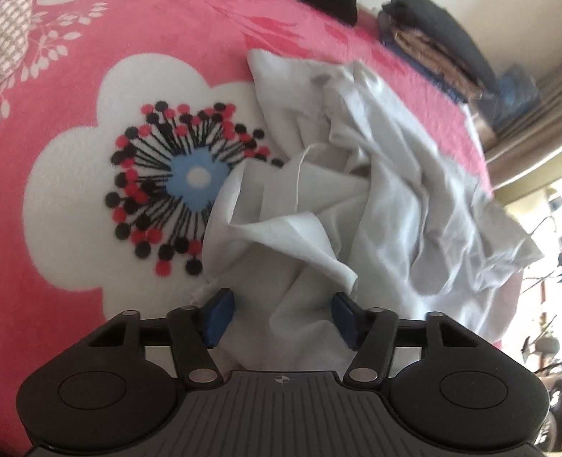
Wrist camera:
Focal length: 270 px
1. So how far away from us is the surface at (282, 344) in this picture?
~12.1 cm.
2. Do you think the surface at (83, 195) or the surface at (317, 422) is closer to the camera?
The surface at (317, 422).
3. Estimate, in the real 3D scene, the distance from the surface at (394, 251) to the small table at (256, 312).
No small table in this image.
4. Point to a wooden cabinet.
Not in view.
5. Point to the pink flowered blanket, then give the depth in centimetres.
(66, 212), 12.6 cm
